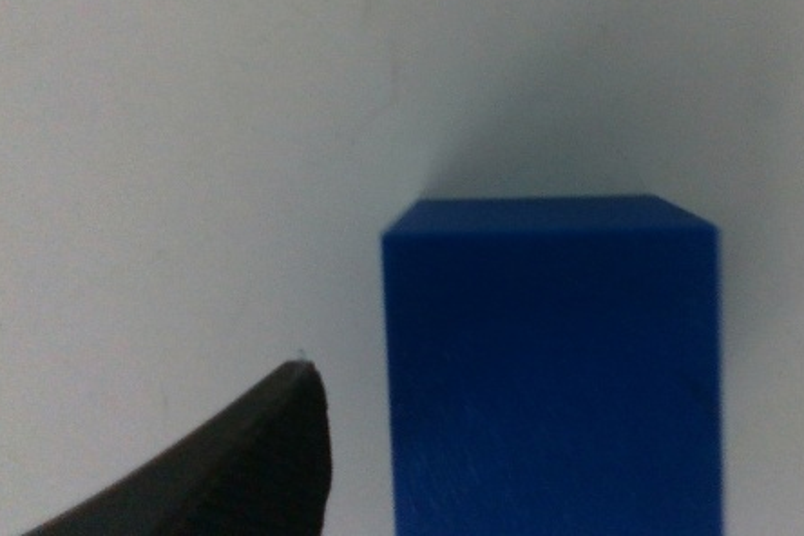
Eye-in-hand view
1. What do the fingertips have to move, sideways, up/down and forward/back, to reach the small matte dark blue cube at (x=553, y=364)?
Relative to the gripper's fingertips, the small matte dark blue cube at (x=553, y=364) is positioned 0.1 in to the left, 0.5 in up and 0.0 in back.
